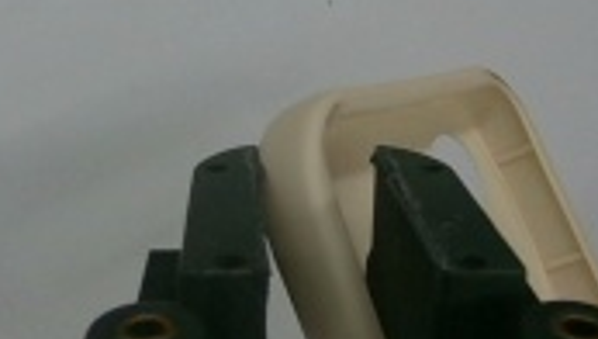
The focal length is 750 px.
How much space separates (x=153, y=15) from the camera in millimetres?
257

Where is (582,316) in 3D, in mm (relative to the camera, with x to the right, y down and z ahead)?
(28, 14, 75)

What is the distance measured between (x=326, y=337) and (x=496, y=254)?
27 mm

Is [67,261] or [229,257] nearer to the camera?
[229,257]

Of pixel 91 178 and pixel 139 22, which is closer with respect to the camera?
pixel 91 178

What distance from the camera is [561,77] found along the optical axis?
0.300 m

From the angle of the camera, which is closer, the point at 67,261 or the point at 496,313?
the point at 496,313

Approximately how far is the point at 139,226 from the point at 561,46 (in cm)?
19.0

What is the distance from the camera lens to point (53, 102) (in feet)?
0.753

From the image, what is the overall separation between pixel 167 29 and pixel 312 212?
0.172 metres

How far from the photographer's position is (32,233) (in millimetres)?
208

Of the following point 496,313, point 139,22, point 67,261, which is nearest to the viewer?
point 496,313

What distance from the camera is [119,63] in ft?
0.798

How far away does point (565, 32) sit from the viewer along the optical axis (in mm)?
314

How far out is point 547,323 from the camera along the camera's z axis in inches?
2.92

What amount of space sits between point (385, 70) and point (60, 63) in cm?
11.5

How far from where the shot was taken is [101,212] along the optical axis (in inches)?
8.56

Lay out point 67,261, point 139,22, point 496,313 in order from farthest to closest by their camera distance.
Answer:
point 139,22, point 67,261, point 496,313

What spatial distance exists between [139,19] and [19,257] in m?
0.095

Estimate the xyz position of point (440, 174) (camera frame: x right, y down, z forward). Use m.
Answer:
(0.018, 0.001, 0.099)

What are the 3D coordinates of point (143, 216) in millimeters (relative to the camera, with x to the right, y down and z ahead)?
(-47, 14, 221)

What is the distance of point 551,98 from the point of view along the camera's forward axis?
29.2 centimetres
